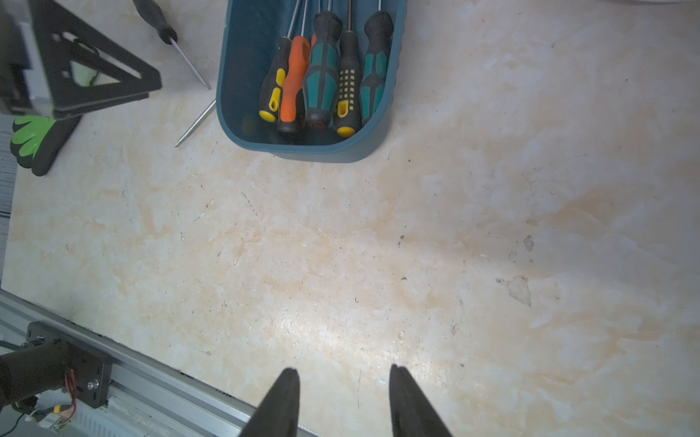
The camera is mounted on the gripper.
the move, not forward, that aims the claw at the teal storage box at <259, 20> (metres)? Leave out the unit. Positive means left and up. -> [+0.091, +0.156]
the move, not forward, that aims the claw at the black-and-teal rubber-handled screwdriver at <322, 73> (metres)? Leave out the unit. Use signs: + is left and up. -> [+0.022, +0.107]
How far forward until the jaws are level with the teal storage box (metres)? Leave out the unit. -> 0.250
